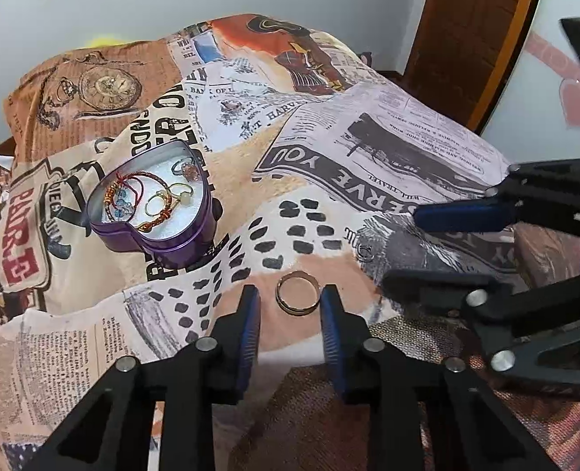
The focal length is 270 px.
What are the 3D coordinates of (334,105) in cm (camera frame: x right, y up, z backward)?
(4.9, 14.4, -27.4)

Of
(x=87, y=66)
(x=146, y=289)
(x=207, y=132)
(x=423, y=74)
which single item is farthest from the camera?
(x=423, y=74)

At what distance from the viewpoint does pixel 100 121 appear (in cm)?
33.0

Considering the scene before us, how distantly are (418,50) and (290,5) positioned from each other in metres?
1.074

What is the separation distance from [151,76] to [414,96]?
1.979 metres

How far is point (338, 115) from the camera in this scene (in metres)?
0.241

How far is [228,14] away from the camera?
3.177ft

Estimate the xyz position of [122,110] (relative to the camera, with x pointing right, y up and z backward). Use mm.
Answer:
(-287, 211, -362)

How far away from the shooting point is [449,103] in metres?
1.492

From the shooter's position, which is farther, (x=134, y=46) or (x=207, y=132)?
(x=134, y=46)

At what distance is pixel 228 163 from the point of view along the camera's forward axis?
0.230 metres

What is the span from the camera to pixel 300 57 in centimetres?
46.1

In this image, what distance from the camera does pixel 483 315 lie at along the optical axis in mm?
73

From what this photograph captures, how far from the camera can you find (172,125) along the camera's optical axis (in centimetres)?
25.7

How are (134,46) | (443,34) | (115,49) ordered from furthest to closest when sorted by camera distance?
(443,34)
(134,46)
(115,49)

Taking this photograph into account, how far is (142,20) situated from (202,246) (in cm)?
127.8

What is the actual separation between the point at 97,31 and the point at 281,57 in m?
1.004

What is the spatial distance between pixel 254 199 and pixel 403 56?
7.300 ft

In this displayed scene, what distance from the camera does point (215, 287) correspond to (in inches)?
6.10

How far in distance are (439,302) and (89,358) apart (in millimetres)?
193

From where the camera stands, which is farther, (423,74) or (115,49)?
(423,74)

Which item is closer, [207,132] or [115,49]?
[207,132]

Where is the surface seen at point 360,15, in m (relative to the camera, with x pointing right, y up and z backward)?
(0.452, 1.401, -1.262)
